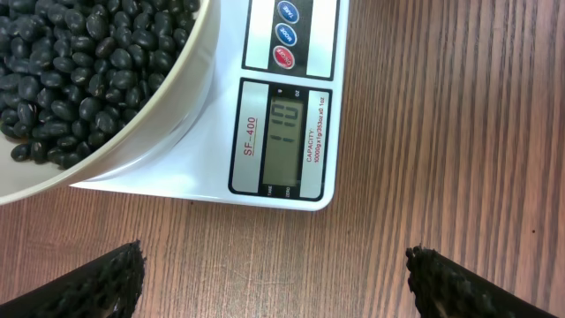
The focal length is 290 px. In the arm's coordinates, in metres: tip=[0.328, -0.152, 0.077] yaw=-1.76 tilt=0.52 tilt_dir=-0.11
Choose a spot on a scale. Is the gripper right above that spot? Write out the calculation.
Scale: at (253, 155)
Spot straight below the gripper: (288, 221)
Error right in the image ~ -0.019 m
Error up in the image ~ 0.041 m
Image right, in the arm's axes = (cos(yaw), sin(yaw)) = (cos(-1.76), sin(-1.76)) = (-0.188, -0.982)
Image up, in the arm's axes = (-sin(yaw), cos(yaw)) = (0.982, -0.188)
Move = error right * image right + error up * image up = -0.019 * (-0.188, -0.982) + 0.041 * (0.982, -0.188) = (0.044, 0.011) m
New position = tip + move = (0.328, -0.152) + (0.044, 0.011) = (0.372, -0.141) m
Length of the move = sqrt(0.044**2 + 0.011**2) = 0.045 m
Lined up (within 0.02 m)? 0.045 >= 0.02, so no
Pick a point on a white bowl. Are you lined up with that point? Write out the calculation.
White bowl: at (173, 106)
Spot straight below the gripper: (288, 221)
Error right in the image ~ -0.038 m
Error up in the image ~ 0.052 m
Image right, in the arm's axes = (cos(yaw), sin(yaw)) = (cos(-1.76), sin(-1.76)) = (-0.188, -0.982)
Image up, in the arm's axes = (-sin(yaw), cos(yaw)) = (0.982, -0.188)
Move = error right * image right + error up * image up = -0.038 * (-0.188, -0.982) + 0.052 * (0.982, -0.188) = (0.058, 0.028) m
New position = tip + move = (0.328, -0.152) + (0.058, 0.028) = (0.386, -0.124) m
Length of the move = sqrt(0.058**2 + 0.028**2) = 0.064 m
Lined up (within 0.02 m)? 0.064 >= 0.02, so no
